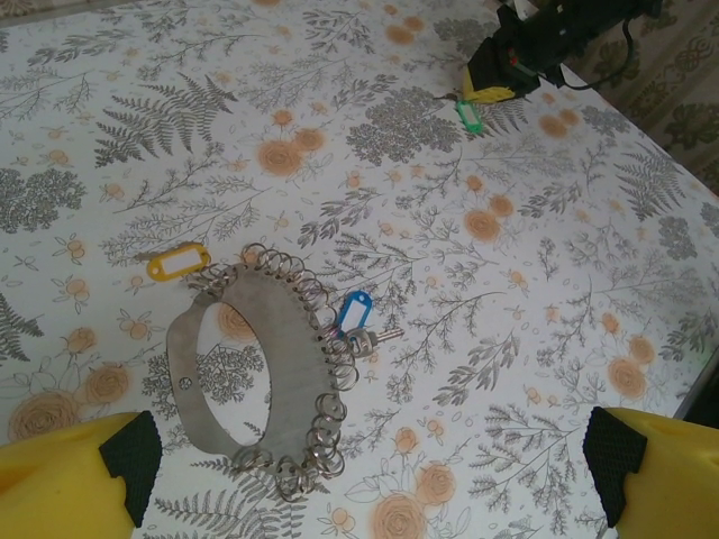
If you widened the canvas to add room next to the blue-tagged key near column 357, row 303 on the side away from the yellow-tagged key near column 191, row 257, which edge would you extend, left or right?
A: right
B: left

A: right

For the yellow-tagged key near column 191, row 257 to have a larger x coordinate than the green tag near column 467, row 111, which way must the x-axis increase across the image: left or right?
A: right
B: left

B: left

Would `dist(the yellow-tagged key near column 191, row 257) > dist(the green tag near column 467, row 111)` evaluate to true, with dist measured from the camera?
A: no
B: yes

A: no

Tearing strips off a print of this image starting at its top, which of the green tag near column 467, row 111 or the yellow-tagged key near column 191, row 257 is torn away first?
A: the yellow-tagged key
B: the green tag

B: the green tag

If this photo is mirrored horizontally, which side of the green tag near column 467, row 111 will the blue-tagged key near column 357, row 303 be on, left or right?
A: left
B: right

B: right

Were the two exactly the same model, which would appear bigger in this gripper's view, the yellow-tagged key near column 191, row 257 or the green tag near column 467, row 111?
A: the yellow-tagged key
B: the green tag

A: the yellow-tagged key

